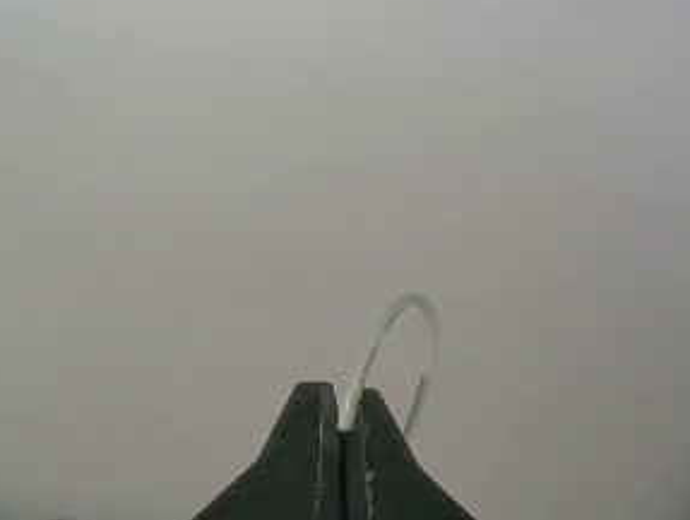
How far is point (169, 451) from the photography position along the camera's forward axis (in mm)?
784

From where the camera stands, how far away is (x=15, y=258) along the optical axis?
27.26 inches

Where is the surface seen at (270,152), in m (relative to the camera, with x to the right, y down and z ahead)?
(-0.055, -0.073, 0.638)

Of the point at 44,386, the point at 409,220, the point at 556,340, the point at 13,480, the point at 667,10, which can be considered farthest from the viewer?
the point at 13,480

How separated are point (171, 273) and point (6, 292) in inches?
5.11

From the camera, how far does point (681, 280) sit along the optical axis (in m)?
0.673

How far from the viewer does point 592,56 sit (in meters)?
0.593

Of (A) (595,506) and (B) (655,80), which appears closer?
(B) (655,80)

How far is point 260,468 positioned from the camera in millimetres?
104

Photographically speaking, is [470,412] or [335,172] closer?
[335,172]

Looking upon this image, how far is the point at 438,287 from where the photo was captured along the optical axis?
0.687 metres

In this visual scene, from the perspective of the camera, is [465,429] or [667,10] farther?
[465,429]

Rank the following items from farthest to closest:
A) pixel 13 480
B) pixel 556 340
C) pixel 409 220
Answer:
pixel 13 480
pixel 556 340
pixel 409 220

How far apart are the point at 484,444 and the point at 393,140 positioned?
0.913 feet

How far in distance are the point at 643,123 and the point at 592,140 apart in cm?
3.4

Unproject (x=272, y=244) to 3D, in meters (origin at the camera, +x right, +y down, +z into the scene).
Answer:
(-0.057, -0.012, 0.674)

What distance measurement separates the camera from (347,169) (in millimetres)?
642

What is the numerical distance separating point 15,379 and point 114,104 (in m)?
0.261

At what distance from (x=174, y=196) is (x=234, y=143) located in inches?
2.39

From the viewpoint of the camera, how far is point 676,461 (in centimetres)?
76.5

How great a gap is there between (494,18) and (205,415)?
388 mm

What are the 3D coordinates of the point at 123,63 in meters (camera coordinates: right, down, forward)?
(-0.146, -0.127, 0.610)

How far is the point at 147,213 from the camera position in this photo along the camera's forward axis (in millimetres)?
666
